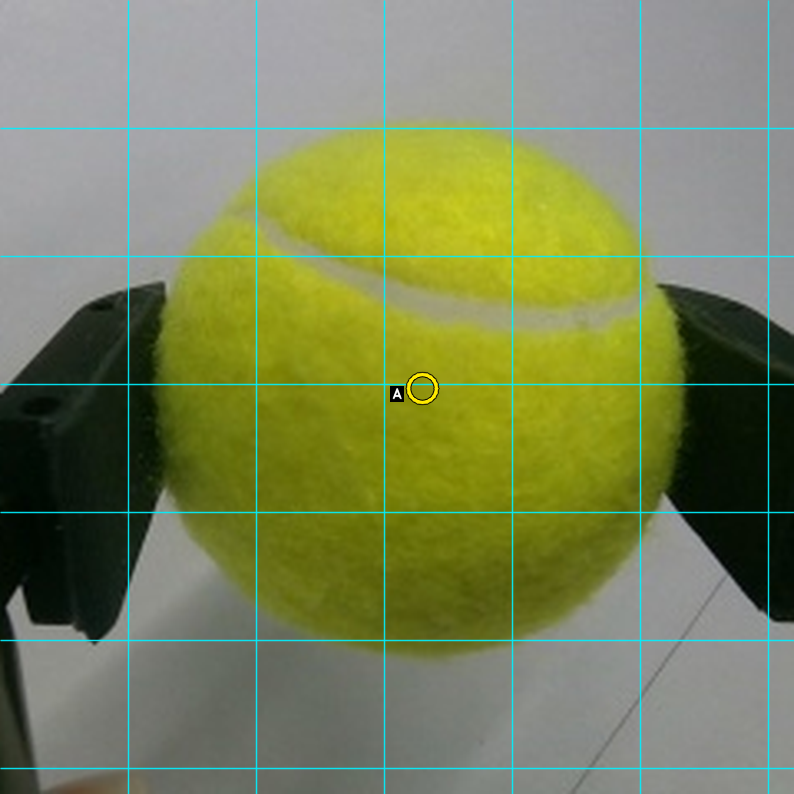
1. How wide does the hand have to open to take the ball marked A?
2.7 in
